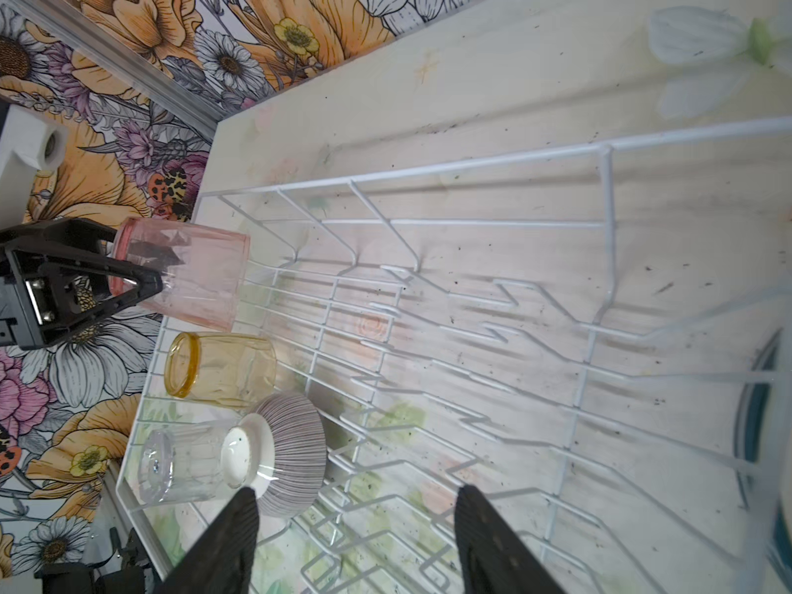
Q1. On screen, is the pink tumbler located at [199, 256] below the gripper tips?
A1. Nope.

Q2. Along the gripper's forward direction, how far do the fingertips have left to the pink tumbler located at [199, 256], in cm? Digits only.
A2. 19.1

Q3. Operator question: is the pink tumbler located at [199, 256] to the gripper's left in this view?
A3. Yep.

